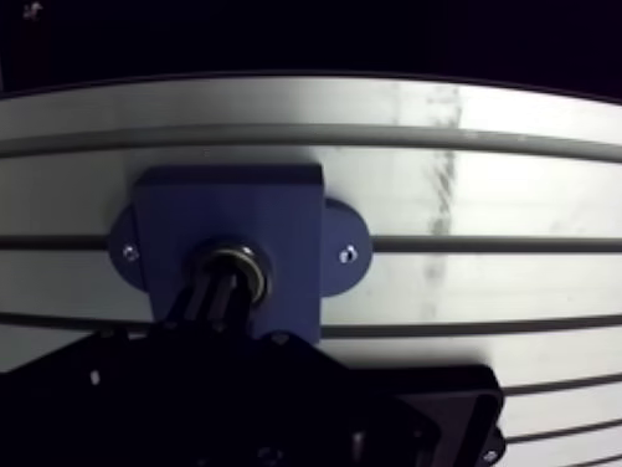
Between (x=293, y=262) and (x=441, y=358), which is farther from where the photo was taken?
(x=441, y=358)

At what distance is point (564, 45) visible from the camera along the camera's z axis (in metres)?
0.177

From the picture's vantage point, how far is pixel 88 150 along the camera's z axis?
0.635 feet

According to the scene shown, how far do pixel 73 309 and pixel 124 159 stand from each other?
0.092 m

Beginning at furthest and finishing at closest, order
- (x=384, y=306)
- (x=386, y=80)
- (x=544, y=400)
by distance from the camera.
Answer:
(x=544, y=400), (x=384, y=306), (x=386, y=80)

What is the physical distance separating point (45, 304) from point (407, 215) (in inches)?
7.63

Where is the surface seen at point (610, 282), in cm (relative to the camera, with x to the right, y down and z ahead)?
(16.7, 2.6, 22.6)

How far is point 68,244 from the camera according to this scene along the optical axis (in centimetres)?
21.7

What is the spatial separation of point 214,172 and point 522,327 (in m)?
0.181

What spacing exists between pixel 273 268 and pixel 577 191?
14.8 cm

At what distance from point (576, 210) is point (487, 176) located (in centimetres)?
5.4

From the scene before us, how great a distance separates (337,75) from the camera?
18.3 cm

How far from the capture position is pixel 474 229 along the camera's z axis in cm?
21.1

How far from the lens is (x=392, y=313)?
0.230 m

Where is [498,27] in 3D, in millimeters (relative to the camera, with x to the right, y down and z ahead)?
(79, -87, 176)

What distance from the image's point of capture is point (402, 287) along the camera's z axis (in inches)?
8.83

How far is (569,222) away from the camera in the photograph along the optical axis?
0.210 m

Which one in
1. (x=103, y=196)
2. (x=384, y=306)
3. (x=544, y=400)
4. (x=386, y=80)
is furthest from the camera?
(x=544, y=400)

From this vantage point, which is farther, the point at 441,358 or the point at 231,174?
the point at 441,358

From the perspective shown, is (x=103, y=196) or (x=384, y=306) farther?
(x=384, y=306)

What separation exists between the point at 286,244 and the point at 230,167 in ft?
0.130

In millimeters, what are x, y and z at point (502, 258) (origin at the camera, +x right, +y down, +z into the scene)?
(93, 12, 218)

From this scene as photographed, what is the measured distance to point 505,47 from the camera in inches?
7.06
